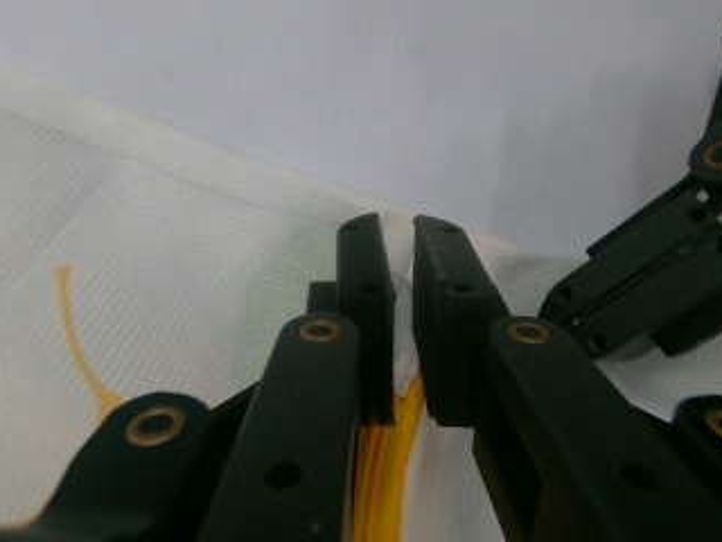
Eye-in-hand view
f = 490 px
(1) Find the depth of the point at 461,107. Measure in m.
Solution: ~0.138 m
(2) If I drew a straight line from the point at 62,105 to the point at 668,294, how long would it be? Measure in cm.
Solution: ~14.4 cm
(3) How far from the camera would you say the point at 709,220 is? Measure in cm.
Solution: ~8.4 cm
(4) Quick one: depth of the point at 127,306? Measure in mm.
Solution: ~106 mm
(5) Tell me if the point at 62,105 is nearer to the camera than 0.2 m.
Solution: yes
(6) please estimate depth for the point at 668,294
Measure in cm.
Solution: ~8.8 cm
